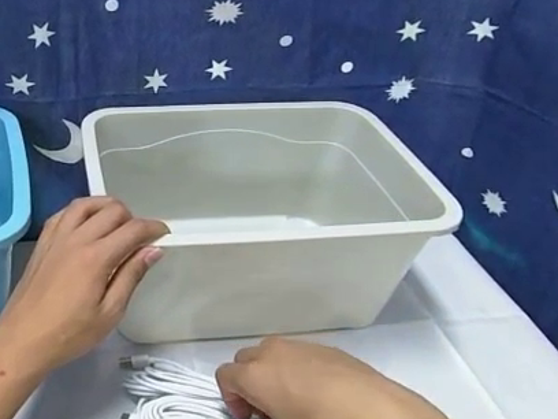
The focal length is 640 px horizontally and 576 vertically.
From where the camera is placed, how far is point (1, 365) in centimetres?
42.3

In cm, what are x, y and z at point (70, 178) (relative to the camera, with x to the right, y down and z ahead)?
(-23.7, -3.6, 71.1)

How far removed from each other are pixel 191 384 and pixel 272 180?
0.29 meters

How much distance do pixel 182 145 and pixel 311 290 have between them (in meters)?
0.21

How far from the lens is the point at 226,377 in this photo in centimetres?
50.9

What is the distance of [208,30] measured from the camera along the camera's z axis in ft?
2.16

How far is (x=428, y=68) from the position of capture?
780 millimetres

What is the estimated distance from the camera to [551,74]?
72.3 cm

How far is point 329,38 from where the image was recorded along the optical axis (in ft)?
2.33

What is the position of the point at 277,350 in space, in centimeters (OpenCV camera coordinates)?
(-0.5, 10.9, 49.3)

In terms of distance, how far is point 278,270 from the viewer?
0.65m

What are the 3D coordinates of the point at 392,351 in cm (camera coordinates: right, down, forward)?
(10.3, 14.9, 70.8)

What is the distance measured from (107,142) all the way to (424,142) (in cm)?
40.0

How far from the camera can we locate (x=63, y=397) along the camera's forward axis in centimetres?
57.2

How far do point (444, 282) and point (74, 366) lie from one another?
0.42 m

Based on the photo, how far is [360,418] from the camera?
42.9cm
